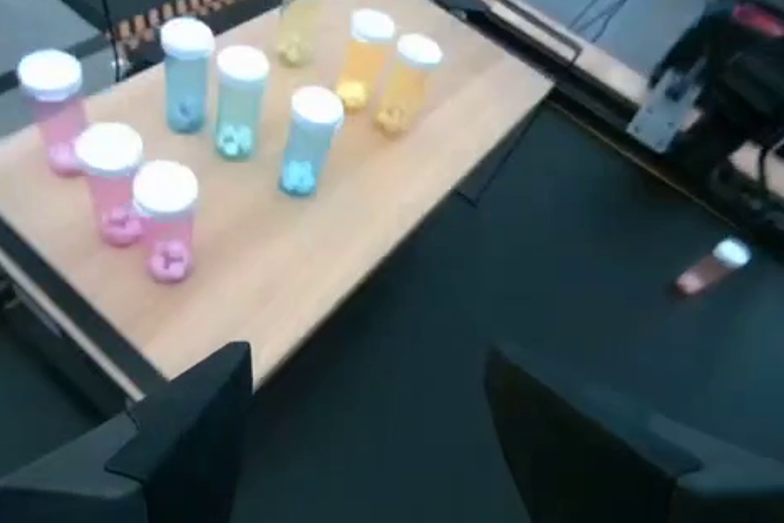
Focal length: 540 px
- If the yellow bottle at <371, 22> and the white-capped pink medicine bottle at <109, 143> were packed in a box in reverse order from how the photo shows them, which side would the yellow bottle at <371, 22> be on, left or right?
- Left
- For the white-capped pink medicine bottle at <109, 143> to come late in a sideways sweep across the picture, which side should the sweep start on, right or left?
- Right
- After a quarter turn to the right, which edge would the white cap at <51, 69> be closer to, the bottom or top?
- Top
- Splitting the image with a vertical line between the yellow bottle at <371, 22> and the white cap at <51, 69>, is the white cap at <51, 69> in the right or left part?
- Left
- Trimming the image upward from its lower edge, which of the white-capped pink medicine bottle at <109, 143> or the yellow bottle at <371, 22> is the first to be trimmed off?
- The white-capped pink medicine bottle
- After turning the picture upside down, would the white-capped pink medicine bottle at <109, 143> end up nearer the bottom edge than the yellow bottle at <371, 22>?
- No
